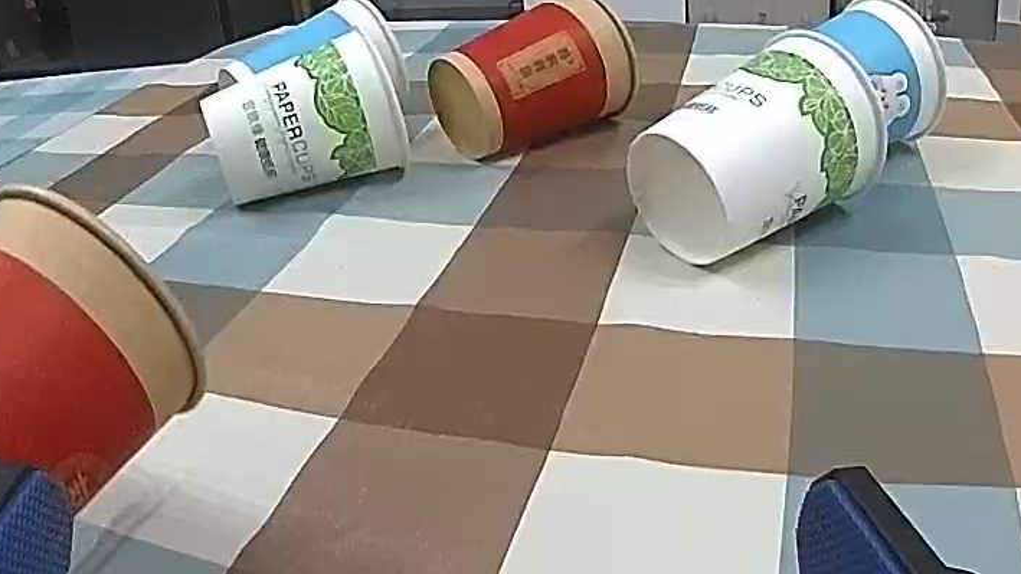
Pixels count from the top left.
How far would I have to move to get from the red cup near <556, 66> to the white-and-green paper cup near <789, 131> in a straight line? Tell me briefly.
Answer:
Somewhere around 5.6 in.
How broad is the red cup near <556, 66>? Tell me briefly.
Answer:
Close to 2.4 in.
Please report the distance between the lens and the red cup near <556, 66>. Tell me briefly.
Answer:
About 16.2 in.
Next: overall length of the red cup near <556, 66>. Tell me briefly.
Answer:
around 4.0 in
